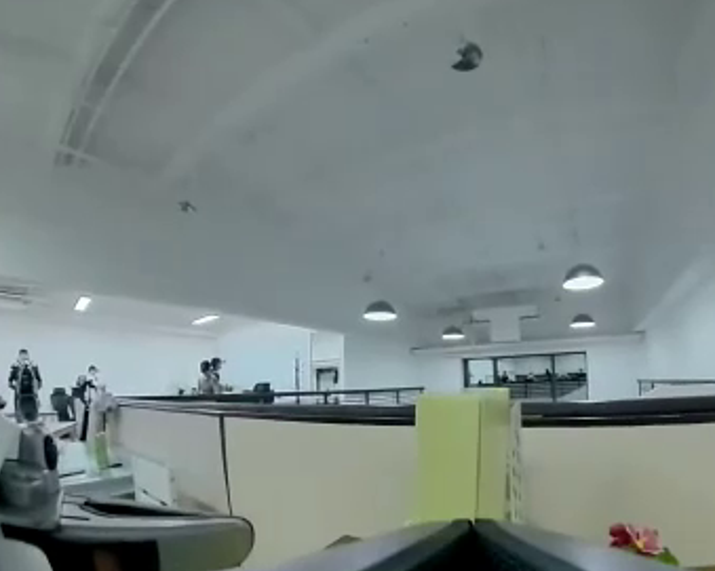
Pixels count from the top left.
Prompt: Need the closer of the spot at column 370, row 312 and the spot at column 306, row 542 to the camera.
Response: The spot at column 306, row 542.

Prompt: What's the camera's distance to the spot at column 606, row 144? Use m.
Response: 2.57 meters.

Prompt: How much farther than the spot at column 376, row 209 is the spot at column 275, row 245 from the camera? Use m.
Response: 0.80 meters.

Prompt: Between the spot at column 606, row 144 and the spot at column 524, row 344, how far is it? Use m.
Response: 4.53 meters.

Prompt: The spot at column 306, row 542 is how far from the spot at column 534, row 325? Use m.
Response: 6.55 meters.

